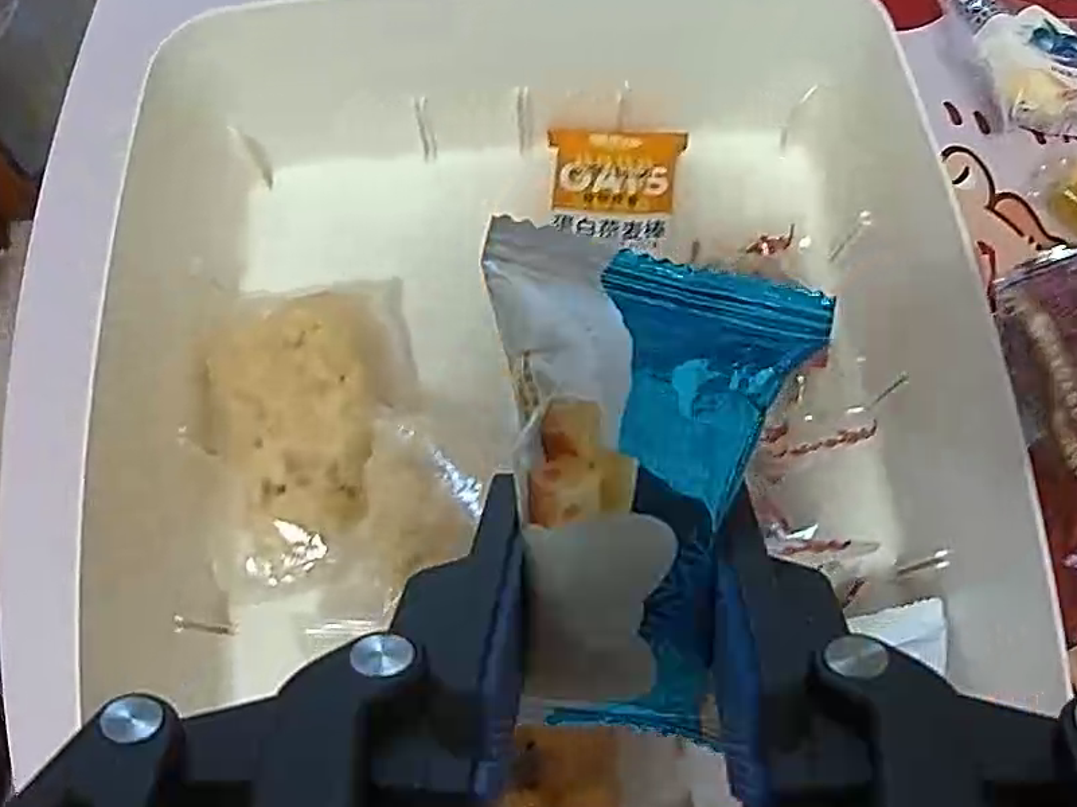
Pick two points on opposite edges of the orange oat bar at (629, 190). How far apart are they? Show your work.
True size ≈ 4.4 cm
Opposite edges: (551, 186), (676, 193)
Apparent size = √((676 - 551)² + (193 - 186)²) = 125 px
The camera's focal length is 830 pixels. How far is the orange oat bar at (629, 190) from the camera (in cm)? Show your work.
Depth = focal length × true size / apparent size = 830 × 4.4 / 125 = 29.2 cm
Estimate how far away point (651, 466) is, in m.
0.100
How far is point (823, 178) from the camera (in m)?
0.304
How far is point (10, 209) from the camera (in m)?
1.039
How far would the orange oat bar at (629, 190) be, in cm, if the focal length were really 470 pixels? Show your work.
Depth = focal length × true size / apparent size = 470 × 4.4 / 125 = 16.5 cm
